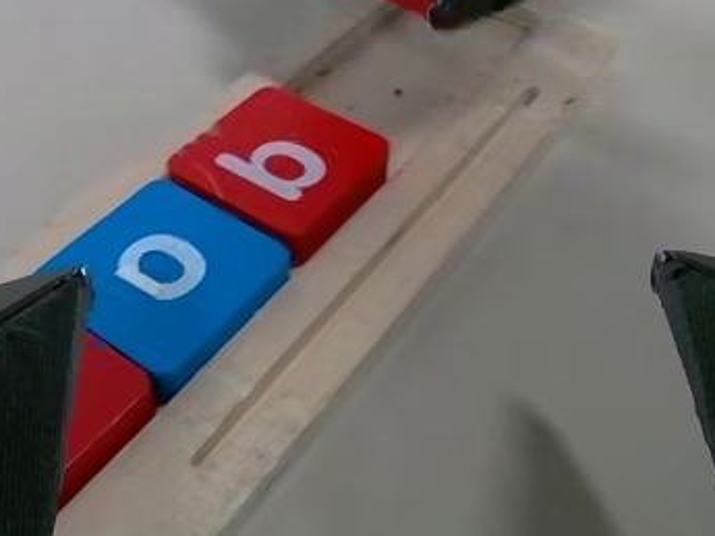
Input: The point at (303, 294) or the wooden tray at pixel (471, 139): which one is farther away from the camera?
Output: The wooden tray at pixel (471, 139).
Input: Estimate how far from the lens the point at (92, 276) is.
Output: 13.0 cm.
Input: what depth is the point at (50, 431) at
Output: 8.6 cm.
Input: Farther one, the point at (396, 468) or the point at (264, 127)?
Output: The point at (264, 127).
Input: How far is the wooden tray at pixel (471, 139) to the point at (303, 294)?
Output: 5.4 cm.
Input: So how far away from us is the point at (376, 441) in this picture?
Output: 12.2 cm.
